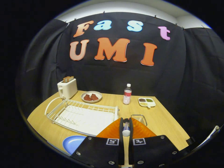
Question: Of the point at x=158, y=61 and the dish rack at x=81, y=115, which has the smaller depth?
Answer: dish rack at x=81, y=115

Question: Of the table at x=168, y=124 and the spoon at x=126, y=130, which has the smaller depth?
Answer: spoon

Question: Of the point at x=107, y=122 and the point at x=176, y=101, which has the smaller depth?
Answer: point at x=107, y=122

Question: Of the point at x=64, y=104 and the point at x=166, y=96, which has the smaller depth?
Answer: point at x=64, y=104

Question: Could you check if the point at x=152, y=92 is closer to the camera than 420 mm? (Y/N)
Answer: N.

